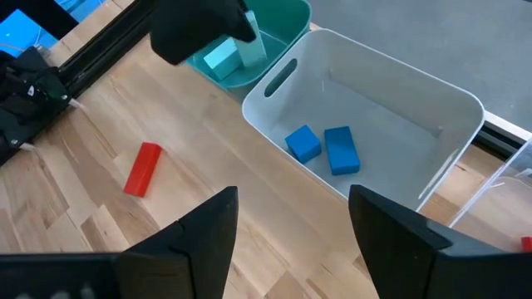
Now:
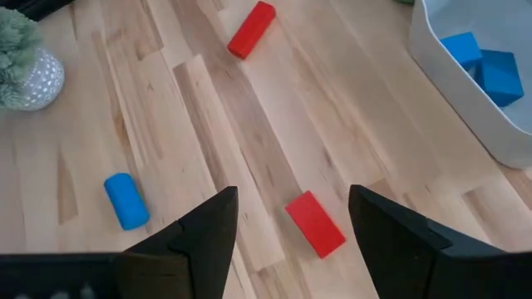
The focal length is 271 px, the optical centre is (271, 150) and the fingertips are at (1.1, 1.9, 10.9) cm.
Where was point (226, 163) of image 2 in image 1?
out of view
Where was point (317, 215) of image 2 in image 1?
out of view
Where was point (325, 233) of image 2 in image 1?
out of view
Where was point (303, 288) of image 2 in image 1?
out of view
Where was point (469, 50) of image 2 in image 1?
[308, 140]
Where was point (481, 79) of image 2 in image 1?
[329, 157]
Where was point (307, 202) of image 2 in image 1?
out of view
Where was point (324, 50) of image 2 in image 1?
[206, 165]
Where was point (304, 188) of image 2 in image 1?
out of view
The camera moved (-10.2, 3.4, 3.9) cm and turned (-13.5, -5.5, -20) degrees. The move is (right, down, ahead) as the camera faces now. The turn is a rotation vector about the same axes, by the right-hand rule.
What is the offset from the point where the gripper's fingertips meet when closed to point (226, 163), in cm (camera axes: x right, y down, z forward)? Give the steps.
In image 1: out of view, so can't triangulate
Estimated depth ≈ 31.3 cm
Right of the camera = (x - centre x) · depth / focal length = (226 - 271) · 31.3 / 271 = -5.2 cm
Down from the camera = (y - centre y) · depth / focal length = (163 - 150) · 31.3 / 271 = 1.5 cm
From the fingertips = (right, down, depth) - fingertips = (-5.2, 1.5, 31.3) - (1.1, 1.9, 10.9) = (-6.3, -0.4, 20.4) cm
If I closed now, would that point be between the fingertips? no
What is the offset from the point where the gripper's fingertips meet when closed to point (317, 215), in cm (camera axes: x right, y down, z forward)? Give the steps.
In image 1: out of view, so can't triangulate
Estimated depth ≈ 26.6 cm
Right of the camera = (x - centre x) · depth / focal length = (317 - 271) · 26.6 / 271 = 4.5 cm
Down from the camera = (y - centre y) · depth / focal length = (215 - 150) · 26.6 / 271 = 6.4 cm
From the fingertips = (right, down, depth) - fingertips = (4.5, 6.4, 26.6) - (1.1, 1.9, 10.9) = (3.4, 4.5, 15.7) cm
If I closed now, would that point be between the fingertips? no
